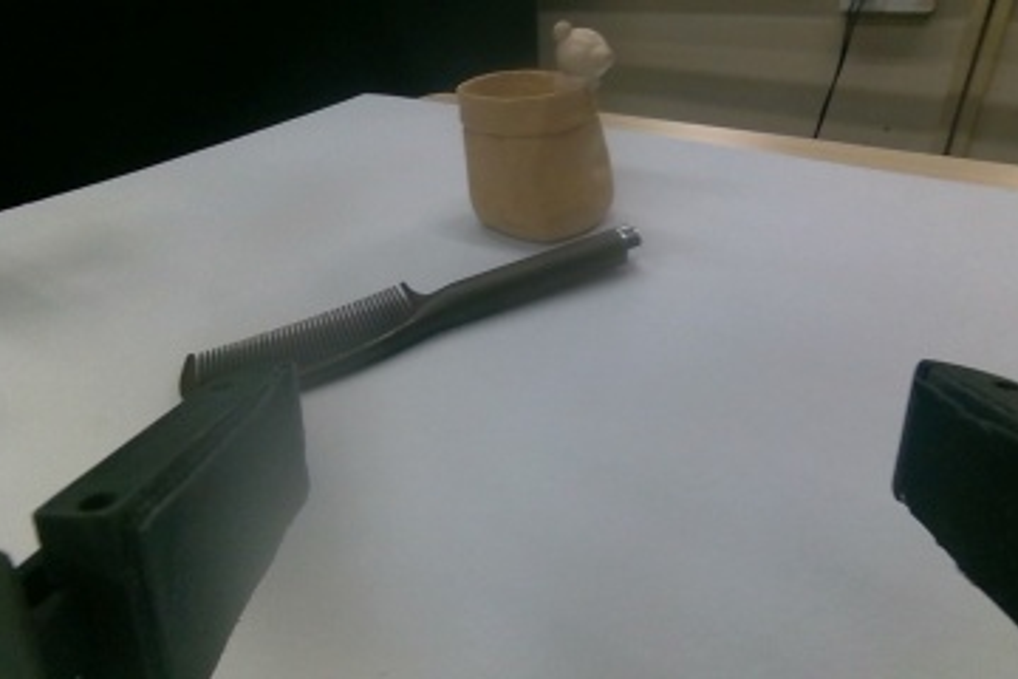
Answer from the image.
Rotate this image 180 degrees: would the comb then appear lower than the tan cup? No
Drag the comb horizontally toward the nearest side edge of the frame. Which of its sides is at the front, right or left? Left
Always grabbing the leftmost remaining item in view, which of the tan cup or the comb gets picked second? The tan cup
